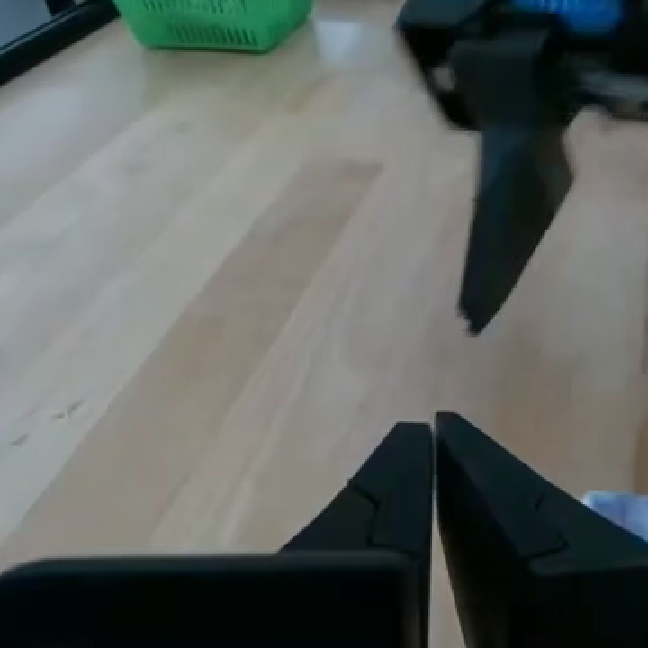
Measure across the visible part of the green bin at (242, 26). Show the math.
True size ≈ 13.9 cm
Edge pixels: (128, 26), (297, 26)
Size in pixels = 297 − 128 = 169 px
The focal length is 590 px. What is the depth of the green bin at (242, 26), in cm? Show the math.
Distance = focal length × true size ÷ size in pixels = 590 × 13.9 ÷ 169 = 48.5 cm
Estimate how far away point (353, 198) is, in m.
0.302
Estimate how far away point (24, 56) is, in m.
0.478
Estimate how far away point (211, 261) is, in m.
0.277
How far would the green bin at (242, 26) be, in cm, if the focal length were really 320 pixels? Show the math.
Distance = focal length × true size ÷ size in pixels = 320 × 13.9 ÷ 169 = 26.3 cm
